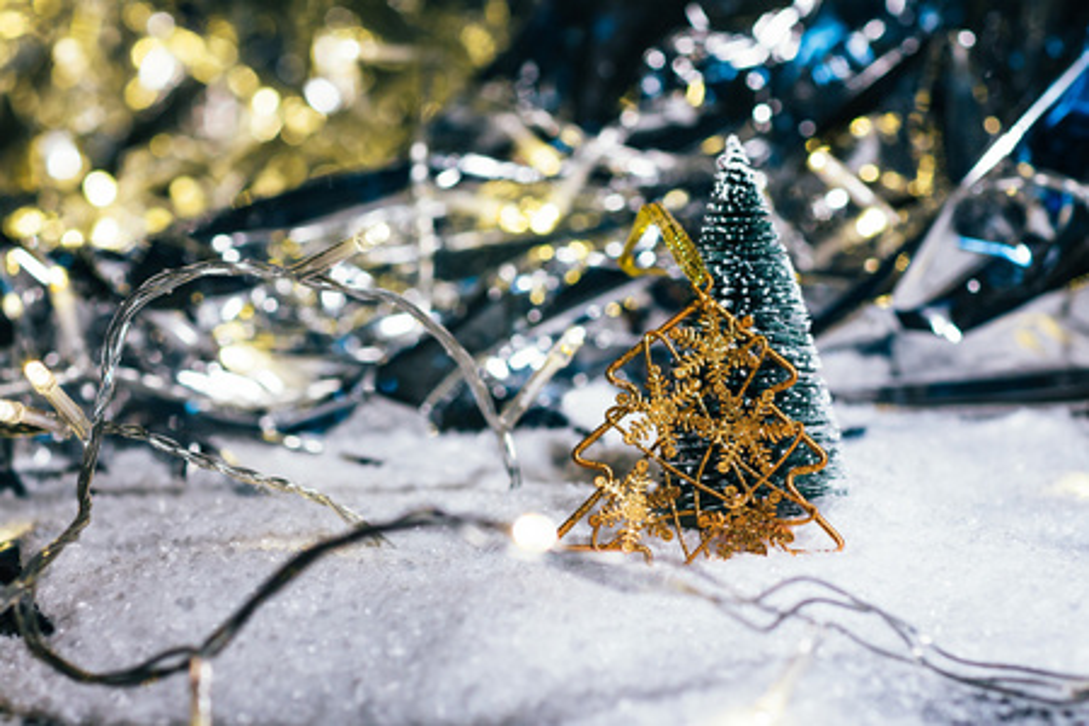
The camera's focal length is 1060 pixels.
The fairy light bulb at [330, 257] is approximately 5 millimetres in width.
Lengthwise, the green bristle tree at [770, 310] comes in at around 108 millimetres.
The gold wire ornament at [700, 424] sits 296 millimetres from the camera.
